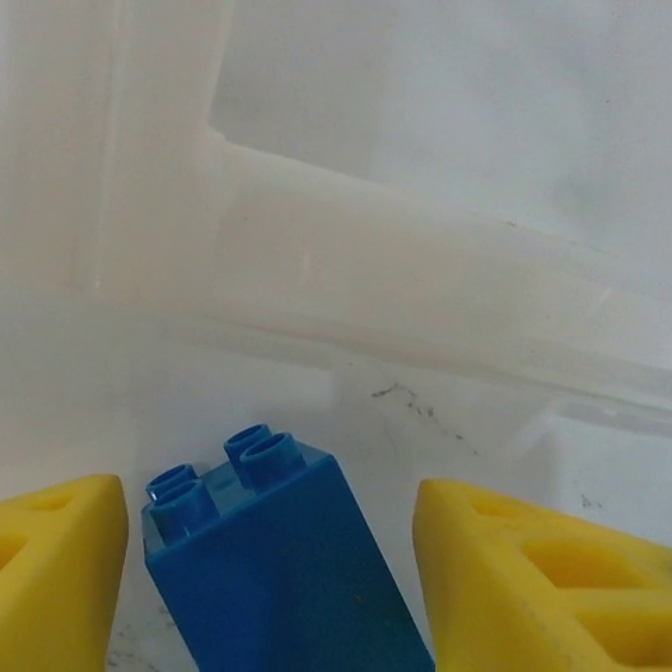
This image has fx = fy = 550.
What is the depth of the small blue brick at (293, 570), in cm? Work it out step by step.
True size ≈ 3.1 cm
Opposite edges: (179, 626), (372, 533)
Apparent size = √((372 - 179)² + (626 - 533)²) = 214 px
Distance = focal length × true size / apparent size = 550 × 3.1 / 214 = 8.0 cm
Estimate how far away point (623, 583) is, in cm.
6.2
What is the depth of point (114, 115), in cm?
10.7
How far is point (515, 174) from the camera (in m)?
0.129
